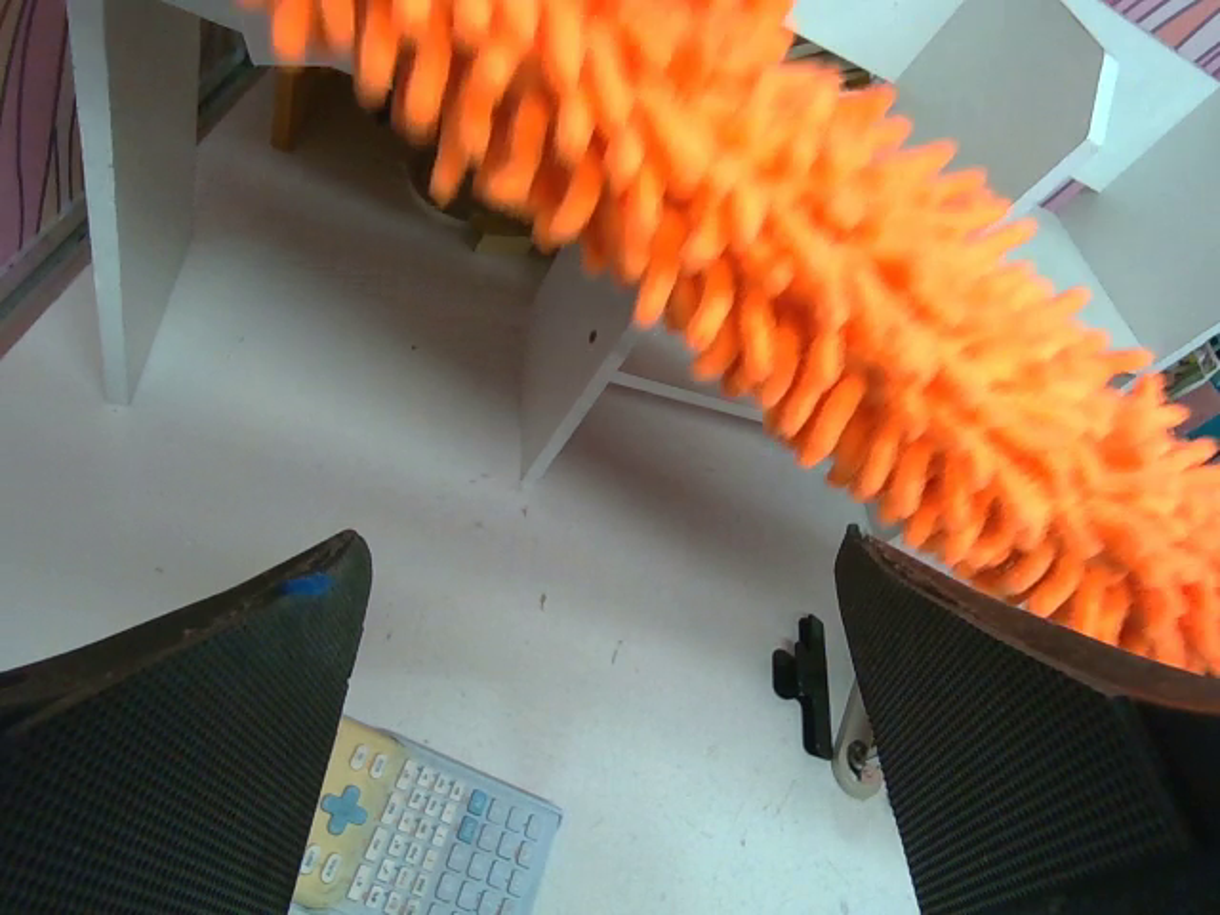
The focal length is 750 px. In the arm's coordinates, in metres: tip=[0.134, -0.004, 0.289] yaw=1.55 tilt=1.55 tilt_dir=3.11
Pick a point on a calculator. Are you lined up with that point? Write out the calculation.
Calculator: at (416, 833)
Spot straight below the gripper: (353, 826)
Offset right in the image ≈ 0.030 m
Offset up in the image ≈ -0.001 m
Image right, in the arm's axes = (cos(yaw), sin(yaw)) = (cos(1.55), sin(1.55)) = (0.021, 1.000)
Image up, in the arm's axes = (-sin(yaw), cos(yaw)) = (-1.000, 0.021)
Move = offset right · image right + offset up · image up = 0.030 · (0.021, 1.000) + (-0.001) · (-1.000, 0.021) = (0.002, 0.030) m
Goal = tip + move = (0.134, -0.004) + (0.002, 0.030) = (0.136, 0.026) m
Length of the move = √(0.002² + 0.030²) = 0.030 m
Lined up (within 0.02 m)? 0.030 ≥ 0.02, so no
